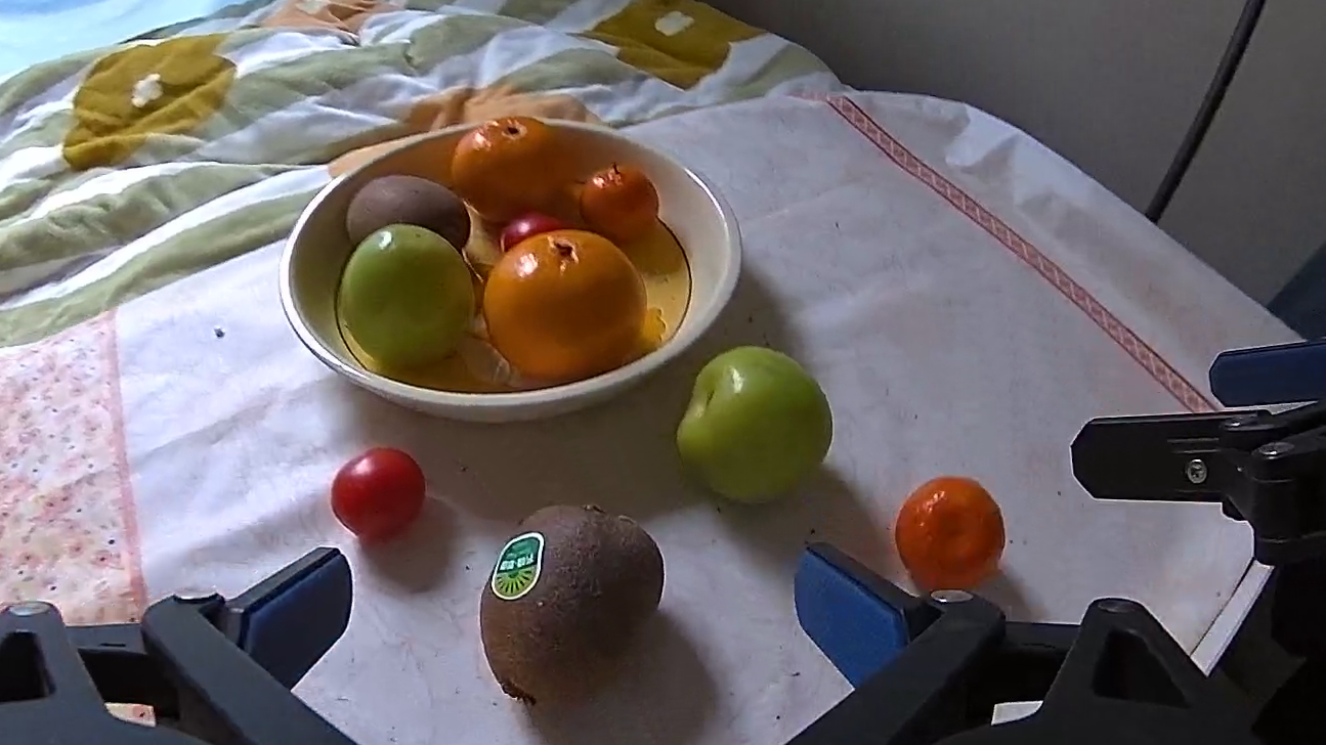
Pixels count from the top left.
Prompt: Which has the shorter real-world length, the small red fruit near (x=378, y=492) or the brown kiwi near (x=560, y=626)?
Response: the small red fruit

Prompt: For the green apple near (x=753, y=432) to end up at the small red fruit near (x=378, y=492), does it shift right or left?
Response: left

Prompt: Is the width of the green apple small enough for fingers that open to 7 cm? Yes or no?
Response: yes

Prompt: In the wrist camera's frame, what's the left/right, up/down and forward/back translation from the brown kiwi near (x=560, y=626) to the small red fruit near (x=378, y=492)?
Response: 6.3 cm to the left; 3.1 cm up; 4.7 cm forward

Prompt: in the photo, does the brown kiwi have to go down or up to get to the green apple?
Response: up

